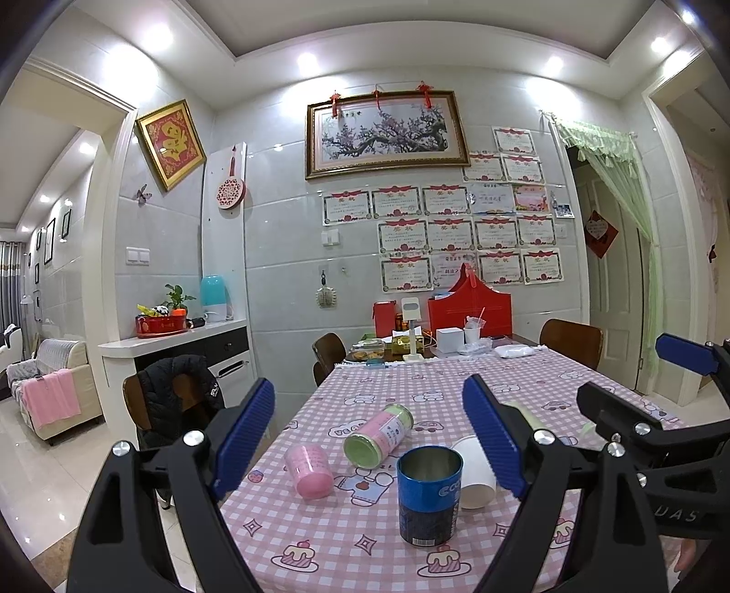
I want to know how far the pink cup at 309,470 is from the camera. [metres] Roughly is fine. 0.32 metres or so.
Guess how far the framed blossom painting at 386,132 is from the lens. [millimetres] Close to 1447 millimetres.
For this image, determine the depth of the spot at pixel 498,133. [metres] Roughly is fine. Depth: 1.37 metres.
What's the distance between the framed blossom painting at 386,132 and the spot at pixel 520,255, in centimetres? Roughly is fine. Close to 106 centimetres.
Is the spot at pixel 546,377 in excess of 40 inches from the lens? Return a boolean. False
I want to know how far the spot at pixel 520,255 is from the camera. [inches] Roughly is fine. Depth: 56 inches.
